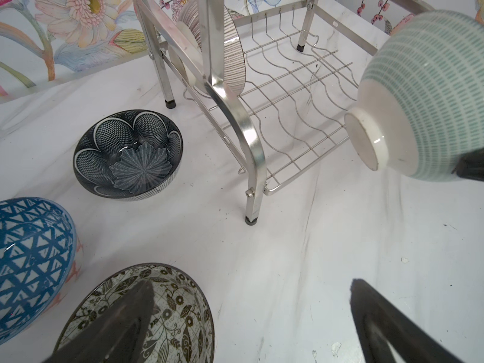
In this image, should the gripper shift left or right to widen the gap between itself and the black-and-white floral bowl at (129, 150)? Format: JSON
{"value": "right"}
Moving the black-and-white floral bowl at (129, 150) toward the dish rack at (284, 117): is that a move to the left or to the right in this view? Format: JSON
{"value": "right"}
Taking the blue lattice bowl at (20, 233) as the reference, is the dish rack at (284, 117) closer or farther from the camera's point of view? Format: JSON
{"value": "farther"}
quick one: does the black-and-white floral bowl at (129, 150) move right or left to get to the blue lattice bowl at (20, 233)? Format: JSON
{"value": "left"}
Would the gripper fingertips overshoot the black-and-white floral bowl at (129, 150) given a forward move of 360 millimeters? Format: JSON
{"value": true}
